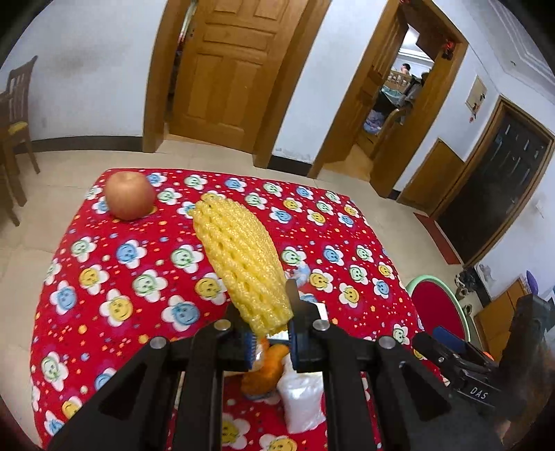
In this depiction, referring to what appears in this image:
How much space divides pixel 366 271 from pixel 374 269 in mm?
24

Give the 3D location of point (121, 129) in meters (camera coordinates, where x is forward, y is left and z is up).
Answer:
(1.119, 1.105, 0.724)

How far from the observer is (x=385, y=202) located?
77.69 inches

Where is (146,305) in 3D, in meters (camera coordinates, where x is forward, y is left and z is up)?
(0.183, 0.133, -0.079)

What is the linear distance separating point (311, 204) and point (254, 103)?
1.357 meters

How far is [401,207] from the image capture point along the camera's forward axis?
204.8 cm

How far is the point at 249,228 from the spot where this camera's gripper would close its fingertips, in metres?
0.041

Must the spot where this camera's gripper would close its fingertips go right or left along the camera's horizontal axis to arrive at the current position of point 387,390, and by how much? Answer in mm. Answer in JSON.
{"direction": "right", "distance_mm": 34}

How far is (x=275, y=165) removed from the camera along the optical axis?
1.603 meters

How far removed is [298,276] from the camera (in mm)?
251

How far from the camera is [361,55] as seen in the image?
0.996m

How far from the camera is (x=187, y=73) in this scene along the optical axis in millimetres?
1227

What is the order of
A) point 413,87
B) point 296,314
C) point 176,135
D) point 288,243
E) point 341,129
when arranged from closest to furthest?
point 296,314 → point 288,243 → point 176,135 → point 341,129 → point 413,87

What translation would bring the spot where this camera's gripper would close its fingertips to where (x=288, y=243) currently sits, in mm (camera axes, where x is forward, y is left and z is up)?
(185, -20, 15)

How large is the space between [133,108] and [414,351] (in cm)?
174.5

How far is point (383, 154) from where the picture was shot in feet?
6.696

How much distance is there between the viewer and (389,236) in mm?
1539

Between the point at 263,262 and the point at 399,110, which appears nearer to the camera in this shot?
the point at 263,262

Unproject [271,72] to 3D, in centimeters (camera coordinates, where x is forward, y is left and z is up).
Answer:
(122.7, 2.5, 112.5)

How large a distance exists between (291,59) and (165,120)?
1204mm

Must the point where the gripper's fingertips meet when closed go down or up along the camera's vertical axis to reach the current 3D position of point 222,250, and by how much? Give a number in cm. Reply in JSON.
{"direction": "up", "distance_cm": 2.5}

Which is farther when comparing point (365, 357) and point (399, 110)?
point (399, 110)

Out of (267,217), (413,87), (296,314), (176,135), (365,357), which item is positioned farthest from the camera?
(413,87)

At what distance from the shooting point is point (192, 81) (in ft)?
4.184

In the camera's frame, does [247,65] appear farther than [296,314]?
Yes

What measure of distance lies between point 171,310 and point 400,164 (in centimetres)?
221.7

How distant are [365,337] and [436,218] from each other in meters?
2.877
